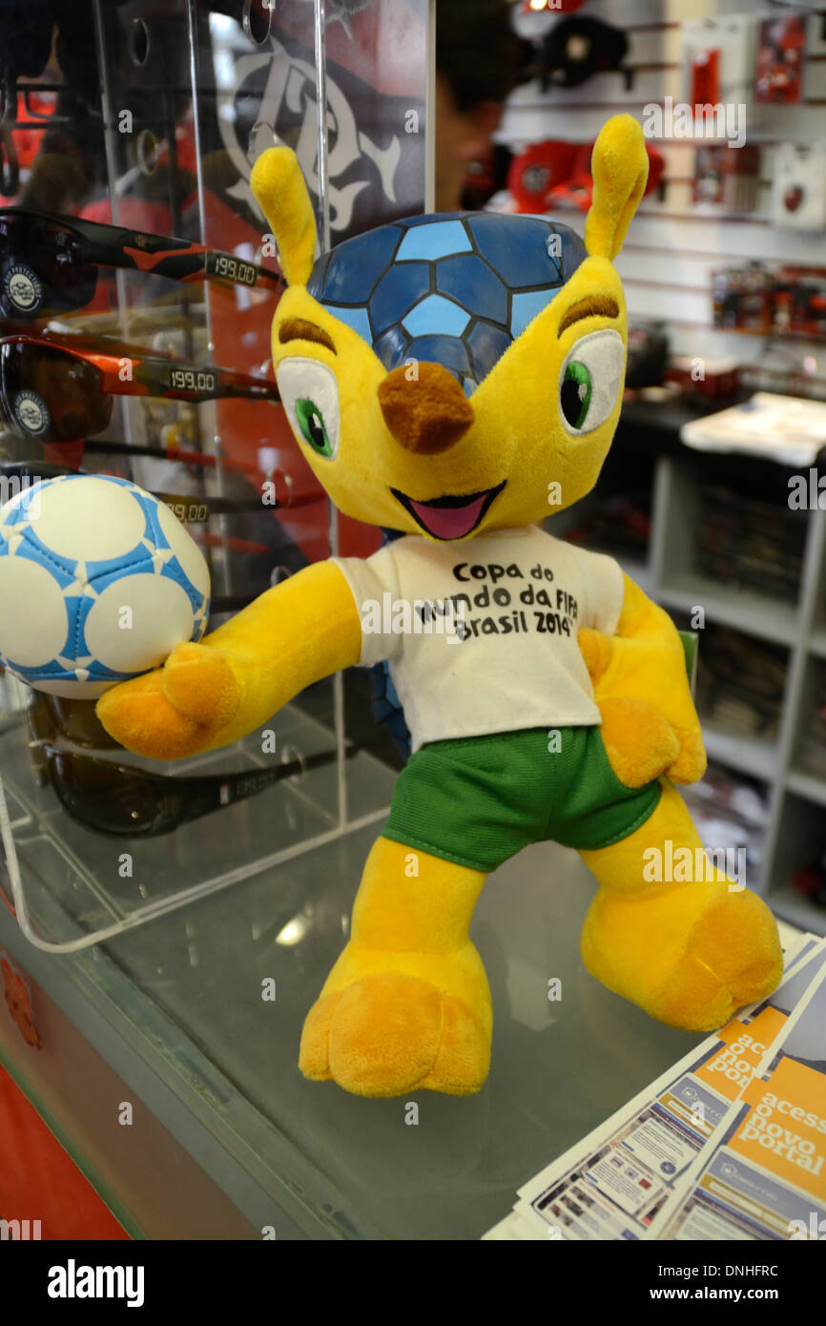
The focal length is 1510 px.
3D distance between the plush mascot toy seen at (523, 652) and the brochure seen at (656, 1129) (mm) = 180
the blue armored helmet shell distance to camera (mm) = 511
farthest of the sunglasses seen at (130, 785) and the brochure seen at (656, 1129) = sunglasses
